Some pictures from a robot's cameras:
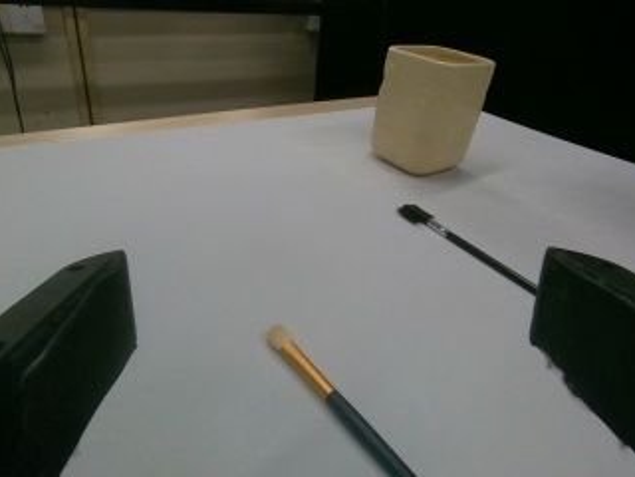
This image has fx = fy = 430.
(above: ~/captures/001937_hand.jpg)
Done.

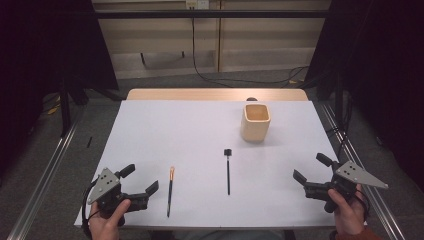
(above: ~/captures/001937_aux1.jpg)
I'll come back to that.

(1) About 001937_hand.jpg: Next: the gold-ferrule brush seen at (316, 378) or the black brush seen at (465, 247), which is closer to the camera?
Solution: the gold-ferrule brush
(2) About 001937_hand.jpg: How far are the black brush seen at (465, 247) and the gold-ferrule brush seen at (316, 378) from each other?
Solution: 182 mm
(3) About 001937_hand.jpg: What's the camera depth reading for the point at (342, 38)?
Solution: 1392 mm
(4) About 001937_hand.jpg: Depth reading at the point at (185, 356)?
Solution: 214 mm
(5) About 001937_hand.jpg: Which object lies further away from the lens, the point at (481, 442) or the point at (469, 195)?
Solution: the point at (469, 195)
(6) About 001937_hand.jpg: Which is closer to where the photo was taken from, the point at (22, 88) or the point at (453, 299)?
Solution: the point at (453, 299)
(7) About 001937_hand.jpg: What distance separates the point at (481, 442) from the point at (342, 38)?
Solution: 1401 mm
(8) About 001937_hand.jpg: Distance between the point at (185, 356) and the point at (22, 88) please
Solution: 1417 mm
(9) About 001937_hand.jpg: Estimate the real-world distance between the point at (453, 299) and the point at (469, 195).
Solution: 169 mm
